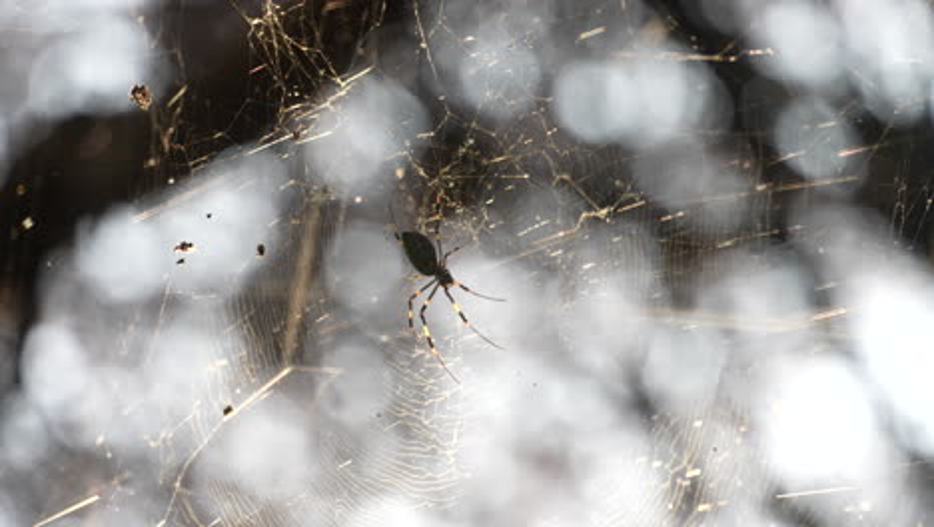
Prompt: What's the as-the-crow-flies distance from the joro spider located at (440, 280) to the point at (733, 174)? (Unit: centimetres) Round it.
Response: Somewhere around 10 centimetres.

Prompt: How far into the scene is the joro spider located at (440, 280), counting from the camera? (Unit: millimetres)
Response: 306 millimetres from the camera.

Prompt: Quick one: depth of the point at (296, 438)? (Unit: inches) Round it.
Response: Somewhere near 12 inches.

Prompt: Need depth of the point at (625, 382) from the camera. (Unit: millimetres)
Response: 305 millimetres, roughly.

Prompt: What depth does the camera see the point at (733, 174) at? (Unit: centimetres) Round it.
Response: Its depth is about 31 centimetres.

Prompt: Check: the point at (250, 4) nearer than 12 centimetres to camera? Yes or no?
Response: No.

